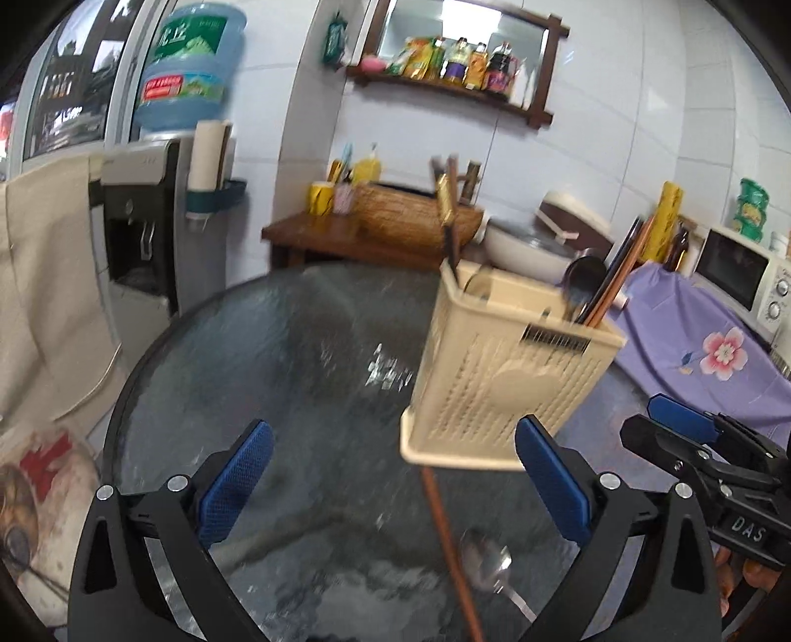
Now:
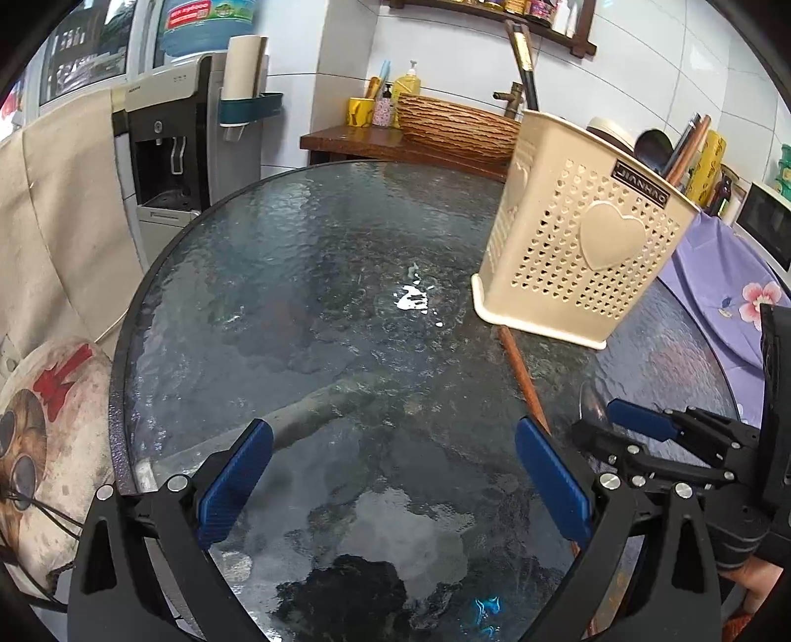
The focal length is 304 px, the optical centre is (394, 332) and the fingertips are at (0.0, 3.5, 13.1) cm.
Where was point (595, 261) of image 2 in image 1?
[510, 408]
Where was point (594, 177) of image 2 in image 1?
[504, 343]
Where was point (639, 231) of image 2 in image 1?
[554, 379]
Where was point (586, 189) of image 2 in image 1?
[496, 354]
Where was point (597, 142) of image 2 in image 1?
[504, 318]
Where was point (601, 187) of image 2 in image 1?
[512, 349]
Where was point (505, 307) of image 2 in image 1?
[426, 450]
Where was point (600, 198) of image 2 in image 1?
[511, 358]
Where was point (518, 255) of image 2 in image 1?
[433, 411]
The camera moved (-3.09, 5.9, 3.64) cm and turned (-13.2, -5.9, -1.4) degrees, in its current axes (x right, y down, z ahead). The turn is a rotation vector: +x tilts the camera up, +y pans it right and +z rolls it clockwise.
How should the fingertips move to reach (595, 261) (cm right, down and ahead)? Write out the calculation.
Match in image 1: (510, 408)
Lens distortion: too large to triangulate
Estimated depth: about 17.0 cm
Right of the camera: about 13.7 cm
Down from the camera: about -4.8 cm
Offset = (right, down, depth) - fingertips = (13.7, -4.8, 17.0) - (0.0, 3.5, 13.1) = (13.7, -8.3, 3.9) cm
Between the fingers? no
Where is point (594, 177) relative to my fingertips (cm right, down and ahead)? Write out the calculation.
Match in image 1: (504, 343)
Lens distortion: too large to triangulate
Estimated depth: about 13.2 cm
Right of the camera: about 11.7 cm
Down from the camera: about -9.1 cm
Offset = (right, down, depth) - fingertips = (11.7, -9.1, 13.2) - (0.0, 3.5, 13.1) = (11.7, -12.6, 0.1) cm
Between the fingers? no
